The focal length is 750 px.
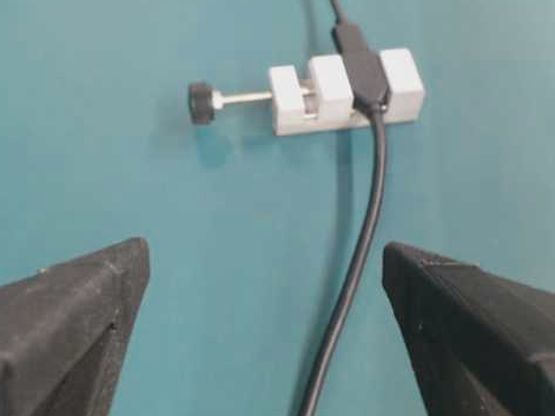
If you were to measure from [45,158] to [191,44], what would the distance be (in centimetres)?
9.3

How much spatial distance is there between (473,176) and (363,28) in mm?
98

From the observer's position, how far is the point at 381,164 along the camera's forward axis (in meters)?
0.316

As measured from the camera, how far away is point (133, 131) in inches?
13.25

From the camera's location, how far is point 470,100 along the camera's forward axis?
14.09 inches

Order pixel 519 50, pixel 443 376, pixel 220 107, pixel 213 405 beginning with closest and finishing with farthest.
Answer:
pixel 443 376
pixel 213 405
pixel 220 107
pixel 519 50

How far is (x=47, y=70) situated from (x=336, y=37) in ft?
0.451

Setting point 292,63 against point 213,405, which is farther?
point 292,63

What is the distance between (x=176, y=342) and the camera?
0.286m

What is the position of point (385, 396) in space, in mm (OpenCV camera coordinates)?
(40, 70, 279)

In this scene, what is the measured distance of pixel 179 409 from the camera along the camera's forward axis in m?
0.272

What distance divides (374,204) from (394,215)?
1.7 centimetres

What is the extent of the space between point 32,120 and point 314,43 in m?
0.141

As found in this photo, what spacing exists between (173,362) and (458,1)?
0.240 meters

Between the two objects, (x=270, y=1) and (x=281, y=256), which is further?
(x=270, y=1)

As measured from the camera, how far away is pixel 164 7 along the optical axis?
1.245 feet

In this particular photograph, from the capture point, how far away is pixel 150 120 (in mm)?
341

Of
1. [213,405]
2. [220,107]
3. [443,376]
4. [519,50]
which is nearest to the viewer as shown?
[443,376]

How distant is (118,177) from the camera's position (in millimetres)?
323

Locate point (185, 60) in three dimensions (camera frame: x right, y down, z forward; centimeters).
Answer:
(-4.4, -7.1, 36.1)

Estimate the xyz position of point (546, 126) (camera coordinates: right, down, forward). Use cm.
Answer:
(12.4, -3.8, 35.2)

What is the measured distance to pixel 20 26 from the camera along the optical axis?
0.368 meters

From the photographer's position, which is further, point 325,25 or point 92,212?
point 325,25
